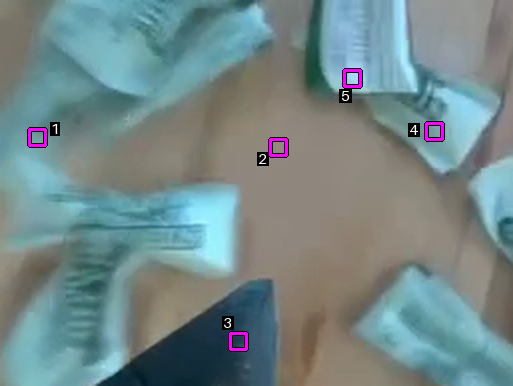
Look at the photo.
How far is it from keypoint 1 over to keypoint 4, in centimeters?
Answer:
11.1 centimeters
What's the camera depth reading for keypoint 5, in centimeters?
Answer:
18.1 centimeters
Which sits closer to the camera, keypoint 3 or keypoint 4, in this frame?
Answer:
keypoint 3
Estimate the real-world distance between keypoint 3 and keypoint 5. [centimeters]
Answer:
11.4 centimeters
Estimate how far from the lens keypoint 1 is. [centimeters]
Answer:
19.0 centimeters
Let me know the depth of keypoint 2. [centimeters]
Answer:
19.3 centimeters
